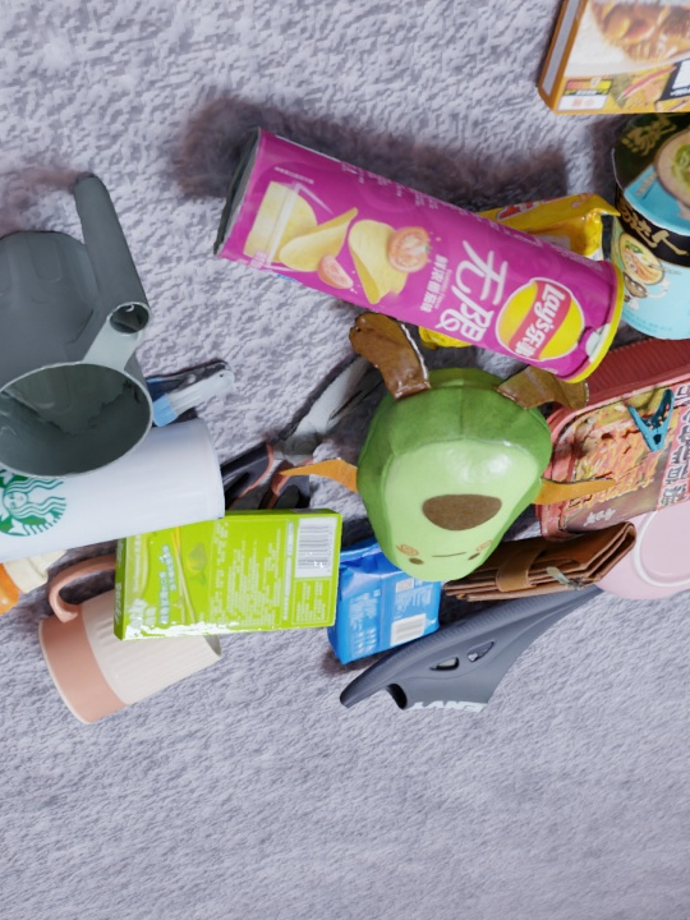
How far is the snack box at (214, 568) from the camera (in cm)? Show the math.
Opposite edges: (114, 579), (339, 565)
Actual span parallel to the image plane ≈ 15.6 cm
Span in pixels = √((339 - 114)² + (579 - 565)²) = 225 px
Focal length ≈ 1170 px
Depth = focal length · actual span / span in pixels = 1170 · 15.6 / 225 = 81.1 cm
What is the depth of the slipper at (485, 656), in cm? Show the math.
Opposite edges: (346, 706), (599, 589)
Actual span parallel to the image plane ≈ 25.0 cm
Span in pixels = √((599 - 346)² + (706 - 589)²) = 279 px
Depth = focal length · actual span / span in pixels = 1170 · 25.0 / 279 = 104.8 cm
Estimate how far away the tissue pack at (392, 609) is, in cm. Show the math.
Opposite edges: (370, 538), (370, 656)
Actual span parallel to the image plane ≈ 9.6 cm
Span in pixels = 656 - 538 = 118 px
Depth = focal length · actual span / span in pixels = 1170 · 9.6 / 118 = 95.2 cm
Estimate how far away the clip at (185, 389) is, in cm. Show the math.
Opposite edges: (151, 401), (235, 378)
Actual span parallel to the image plane ≈ 5.3 cm
Span in pixels = √((235 - 151)² + (401 - 378)²) = 87 px
Depth = focal length · actual span / span in pixels = 1170 · 5.3 / 87 = 71.3 cm
